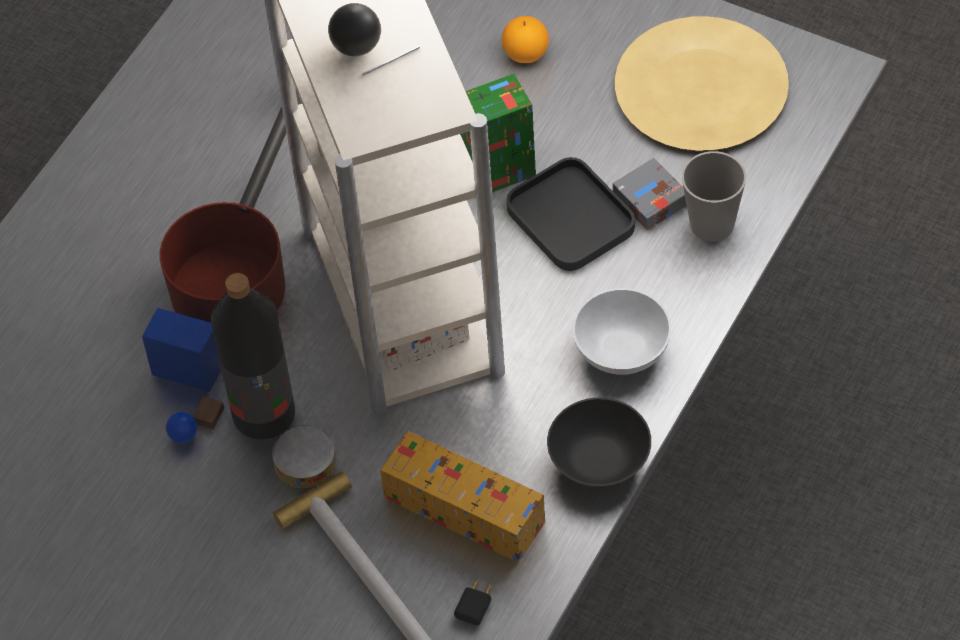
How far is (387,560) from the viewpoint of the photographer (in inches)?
146.58

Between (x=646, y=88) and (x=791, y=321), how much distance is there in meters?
0.889

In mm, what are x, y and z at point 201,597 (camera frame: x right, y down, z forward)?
(-370, 369, 3705)

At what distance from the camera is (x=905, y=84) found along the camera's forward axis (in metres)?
5.208

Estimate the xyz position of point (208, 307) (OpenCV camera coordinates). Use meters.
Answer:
(-0.378, -0.017, 3.882)

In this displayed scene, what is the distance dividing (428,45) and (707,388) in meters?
1.493

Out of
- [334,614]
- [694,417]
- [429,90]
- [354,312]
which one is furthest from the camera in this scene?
[694,417]

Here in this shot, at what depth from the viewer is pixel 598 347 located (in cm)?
389.6

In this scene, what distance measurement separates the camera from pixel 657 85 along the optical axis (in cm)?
416.1

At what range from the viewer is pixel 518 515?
144.46 inches

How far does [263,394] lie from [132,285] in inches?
14.05

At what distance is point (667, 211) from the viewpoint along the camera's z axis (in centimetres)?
401.1

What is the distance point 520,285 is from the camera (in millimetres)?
3969

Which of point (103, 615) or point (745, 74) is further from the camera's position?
point (745, 74)

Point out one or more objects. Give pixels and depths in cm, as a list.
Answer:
- box (182, 349): 382.0 cm
- plate (701, 83): 415.9 cm

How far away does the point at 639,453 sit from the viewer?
3.778 meters

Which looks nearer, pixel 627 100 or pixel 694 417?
pixel 627 100

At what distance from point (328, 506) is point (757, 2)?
194.9 cm
